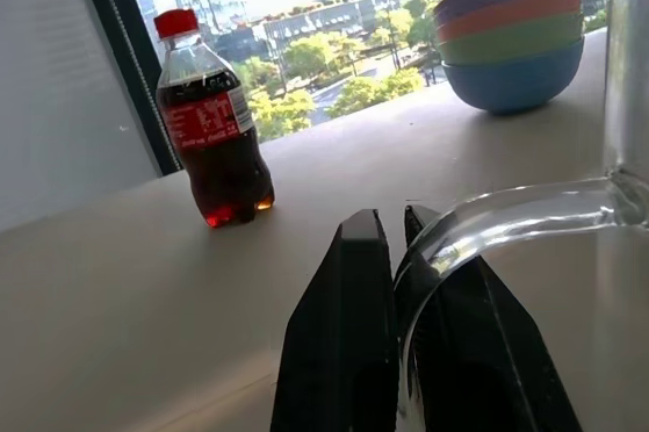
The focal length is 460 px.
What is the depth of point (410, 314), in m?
0.072
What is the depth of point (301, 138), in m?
0.544
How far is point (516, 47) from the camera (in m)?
0.371
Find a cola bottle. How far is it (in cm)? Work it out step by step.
Position in the image: (203, 109)
Edges: (171, 11), (241, 221)
Apparent size = √((241 − 171)² + (221 − 11)²) = 221 px
Physical size ≈ 14.9 cm
Distance = focal length × physical size ÷ apparent size = 460 × 14.9 ÷ 221 = 31.0 cm
